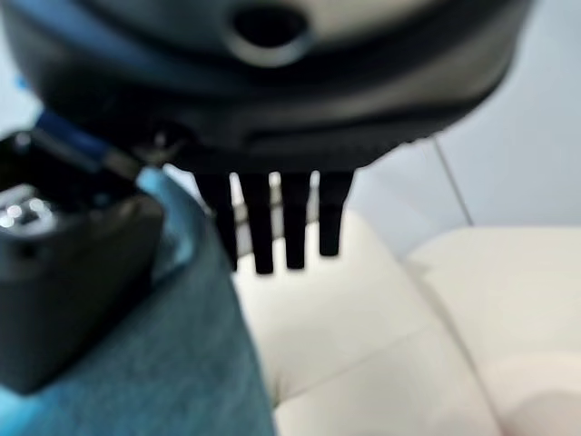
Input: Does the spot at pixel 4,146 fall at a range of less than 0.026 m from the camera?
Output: No
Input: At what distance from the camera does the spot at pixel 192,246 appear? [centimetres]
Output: 6.6
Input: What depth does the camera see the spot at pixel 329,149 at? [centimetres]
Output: 6.6
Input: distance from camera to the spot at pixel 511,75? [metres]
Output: 0.475
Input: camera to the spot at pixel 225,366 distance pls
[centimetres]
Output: 7.4
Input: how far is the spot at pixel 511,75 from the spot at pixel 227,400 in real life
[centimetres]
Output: 64.8
